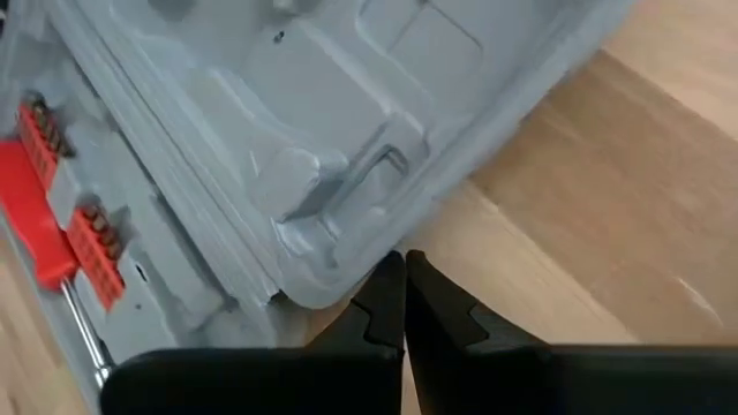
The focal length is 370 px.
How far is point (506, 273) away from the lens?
0.10 meters

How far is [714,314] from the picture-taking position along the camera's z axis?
8.0 centimetres

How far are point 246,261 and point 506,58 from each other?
0.09 m

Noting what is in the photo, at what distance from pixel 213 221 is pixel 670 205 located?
118 mm

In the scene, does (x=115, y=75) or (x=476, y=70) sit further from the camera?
(x=115, y=75)

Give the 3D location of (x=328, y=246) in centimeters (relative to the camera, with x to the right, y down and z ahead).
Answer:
(-1.1, 1.1, 10.5)

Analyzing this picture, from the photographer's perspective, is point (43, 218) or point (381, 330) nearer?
point (381, 330)

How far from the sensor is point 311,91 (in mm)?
108

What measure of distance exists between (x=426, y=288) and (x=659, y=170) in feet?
0.19

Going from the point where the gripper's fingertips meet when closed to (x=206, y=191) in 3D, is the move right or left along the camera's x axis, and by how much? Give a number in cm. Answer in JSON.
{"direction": "left", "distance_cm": 6.0}

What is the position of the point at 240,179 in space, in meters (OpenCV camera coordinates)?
(-0.037, -0.008, 0.109)

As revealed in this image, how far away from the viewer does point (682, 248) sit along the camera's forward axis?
8.2cm

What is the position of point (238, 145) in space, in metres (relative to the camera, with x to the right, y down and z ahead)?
(-0.039, -0.019, 0.110)

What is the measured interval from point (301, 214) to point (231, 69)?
0.06m

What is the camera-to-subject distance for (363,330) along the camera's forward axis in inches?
2.46

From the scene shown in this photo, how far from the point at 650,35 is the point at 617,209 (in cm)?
3.9

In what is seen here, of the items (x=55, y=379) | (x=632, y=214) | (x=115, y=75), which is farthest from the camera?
(x=55, y=379)

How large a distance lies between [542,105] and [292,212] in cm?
7.0

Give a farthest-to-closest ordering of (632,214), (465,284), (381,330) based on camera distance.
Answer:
1. (465,284)
2. (632,214)
3. (381,330)

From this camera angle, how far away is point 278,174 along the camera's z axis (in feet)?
0.33

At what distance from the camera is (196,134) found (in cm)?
11.6

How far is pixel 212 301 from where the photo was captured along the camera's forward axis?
0.392 feet

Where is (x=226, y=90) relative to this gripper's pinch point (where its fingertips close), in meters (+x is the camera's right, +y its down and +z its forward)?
(-0.054, -0.055, 0.005)

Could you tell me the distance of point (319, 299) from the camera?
0.10 metres

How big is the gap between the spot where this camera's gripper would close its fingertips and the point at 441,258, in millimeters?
11

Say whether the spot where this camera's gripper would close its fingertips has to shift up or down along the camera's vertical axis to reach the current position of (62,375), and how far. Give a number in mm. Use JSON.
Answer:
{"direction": "down", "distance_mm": 88}

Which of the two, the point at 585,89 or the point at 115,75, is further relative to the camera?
the point at 115,75
